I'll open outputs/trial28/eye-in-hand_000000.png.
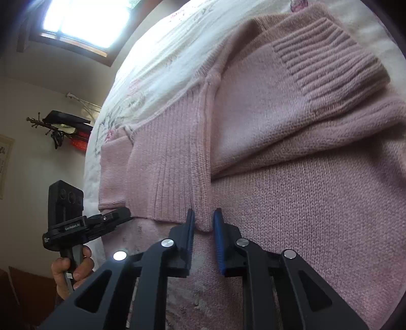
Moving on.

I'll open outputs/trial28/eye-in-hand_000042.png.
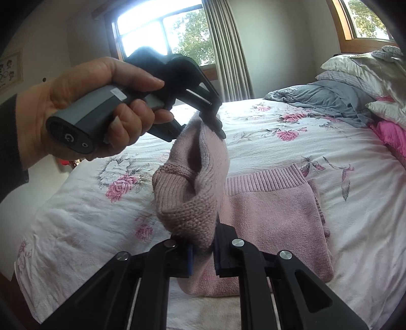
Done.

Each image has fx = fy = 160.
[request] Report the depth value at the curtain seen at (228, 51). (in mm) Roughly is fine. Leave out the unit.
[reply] 1302
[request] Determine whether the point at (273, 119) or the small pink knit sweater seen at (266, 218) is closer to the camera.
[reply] small pink knit sweater seen at (266, 218)
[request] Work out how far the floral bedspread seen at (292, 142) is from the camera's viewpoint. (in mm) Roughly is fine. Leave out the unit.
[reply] 430
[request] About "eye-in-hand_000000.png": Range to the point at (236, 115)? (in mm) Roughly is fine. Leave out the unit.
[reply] 127
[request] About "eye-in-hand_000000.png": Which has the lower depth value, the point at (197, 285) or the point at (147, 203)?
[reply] point at (197, 285)
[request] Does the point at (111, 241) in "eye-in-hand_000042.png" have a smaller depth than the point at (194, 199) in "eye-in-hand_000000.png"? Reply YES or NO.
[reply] NO
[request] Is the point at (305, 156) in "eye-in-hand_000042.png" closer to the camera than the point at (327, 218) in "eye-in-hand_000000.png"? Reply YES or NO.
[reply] NO
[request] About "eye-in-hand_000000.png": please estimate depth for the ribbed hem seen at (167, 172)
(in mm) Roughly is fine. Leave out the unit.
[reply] 168
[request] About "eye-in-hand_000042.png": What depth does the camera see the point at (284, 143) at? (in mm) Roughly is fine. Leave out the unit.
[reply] 443
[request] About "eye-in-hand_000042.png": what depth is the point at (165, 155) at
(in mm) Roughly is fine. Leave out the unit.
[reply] 532
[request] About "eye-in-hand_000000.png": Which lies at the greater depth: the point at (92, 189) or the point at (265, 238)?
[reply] point at (92, 189)
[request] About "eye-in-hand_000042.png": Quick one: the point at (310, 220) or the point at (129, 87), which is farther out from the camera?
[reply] point at (310, 220)
